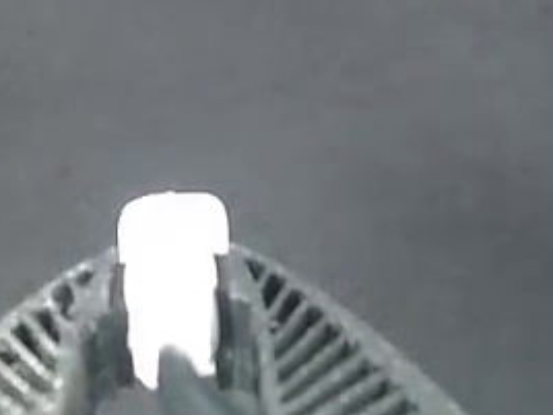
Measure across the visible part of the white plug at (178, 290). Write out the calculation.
True size ≈ 1.2 cm
Edges: (122, 290), (215, 290)
Size in the image = 215 - 122 = 93 px
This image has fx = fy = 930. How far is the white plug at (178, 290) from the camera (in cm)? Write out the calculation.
Depth = focal length * true size / size in the image = 930 * 1.2 / 93 = 12.0 cm
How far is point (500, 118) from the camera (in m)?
0.244
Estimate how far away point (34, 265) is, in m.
0.227
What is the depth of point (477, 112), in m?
0.245
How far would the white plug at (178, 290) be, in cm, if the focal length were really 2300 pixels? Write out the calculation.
Depth = focal length * true size / size in the image = 2300 * 1.2 / 93 = 29.7 cm
